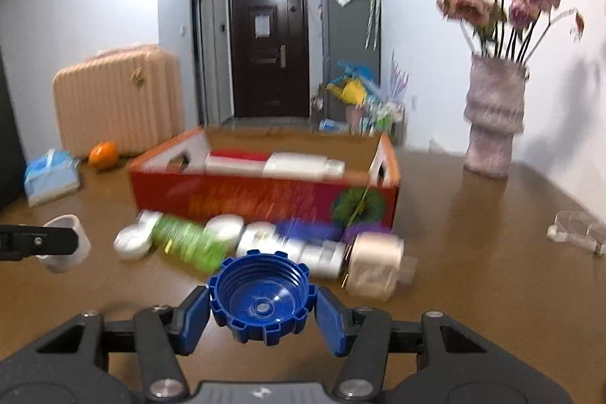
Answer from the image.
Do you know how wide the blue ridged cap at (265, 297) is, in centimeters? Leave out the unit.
4.4
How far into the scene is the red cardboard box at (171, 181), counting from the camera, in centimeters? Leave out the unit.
37.1
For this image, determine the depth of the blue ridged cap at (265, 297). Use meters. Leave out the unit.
0.146
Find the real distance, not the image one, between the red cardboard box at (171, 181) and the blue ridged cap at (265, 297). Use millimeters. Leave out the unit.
262
